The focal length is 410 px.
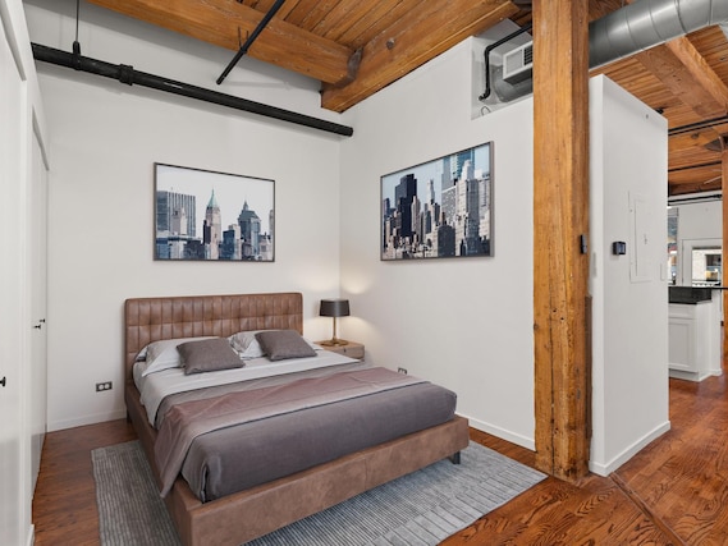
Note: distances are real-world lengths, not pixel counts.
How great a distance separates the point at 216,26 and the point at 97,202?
1852 mm

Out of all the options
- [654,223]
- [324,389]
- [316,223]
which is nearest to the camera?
[324,389]

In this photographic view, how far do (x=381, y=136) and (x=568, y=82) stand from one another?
2208mm

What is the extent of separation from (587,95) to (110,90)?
12.8ft

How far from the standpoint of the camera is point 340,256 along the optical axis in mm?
5145

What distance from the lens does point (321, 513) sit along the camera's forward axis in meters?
2.30

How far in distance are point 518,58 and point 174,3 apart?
9.13ft

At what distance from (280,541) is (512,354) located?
2048 millimetres

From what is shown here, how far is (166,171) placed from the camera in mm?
3922

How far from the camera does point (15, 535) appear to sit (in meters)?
1.65

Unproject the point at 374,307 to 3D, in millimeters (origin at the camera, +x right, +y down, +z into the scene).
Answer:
(116, 389, 4590)

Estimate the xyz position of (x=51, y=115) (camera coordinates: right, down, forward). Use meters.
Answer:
(-2.61, -1.32, 3.42)

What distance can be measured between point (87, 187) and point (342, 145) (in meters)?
2.78

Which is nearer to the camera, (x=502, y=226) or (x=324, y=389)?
(x=324, y=389)

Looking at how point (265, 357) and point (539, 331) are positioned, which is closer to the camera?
point (539, 331)

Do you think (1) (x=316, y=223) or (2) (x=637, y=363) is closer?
(2) (x=637, y=363)

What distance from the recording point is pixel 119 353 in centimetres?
374

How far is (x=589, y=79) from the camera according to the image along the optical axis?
2.71 meters

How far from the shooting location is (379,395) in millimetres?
2597

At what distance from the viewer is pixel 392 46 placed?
390 cm

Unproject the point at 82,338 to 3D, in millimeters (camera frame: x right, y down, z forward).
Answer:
(-2451, 569, 3561)

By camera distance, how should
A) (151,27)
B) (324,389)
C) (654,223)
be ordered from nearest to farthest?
(324,389) < (654,223) < (151,27)

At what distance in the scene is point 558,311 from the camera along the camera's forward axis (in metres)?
2.67
